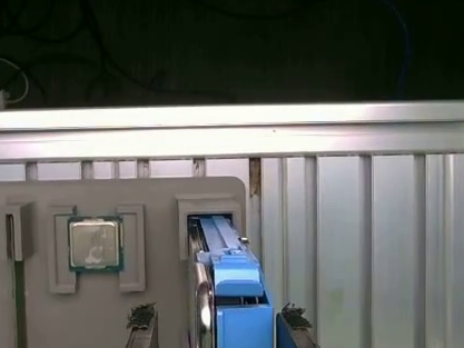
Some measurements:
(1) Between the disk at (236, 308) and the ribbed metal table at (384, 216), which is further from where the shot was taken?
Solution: the ribbed metal table
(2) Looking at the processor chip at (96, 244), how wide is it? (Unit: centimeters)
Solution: about 3.6 cm
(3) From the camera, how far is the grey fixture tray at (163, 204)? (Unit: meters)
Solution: about 0.305 m
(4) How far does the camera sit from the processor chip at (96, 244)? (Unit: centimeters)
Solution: about 29.4 cm
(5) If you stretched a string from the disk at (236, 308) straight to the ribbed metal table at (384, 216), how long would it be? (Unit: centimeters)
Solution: about 20.6 cm
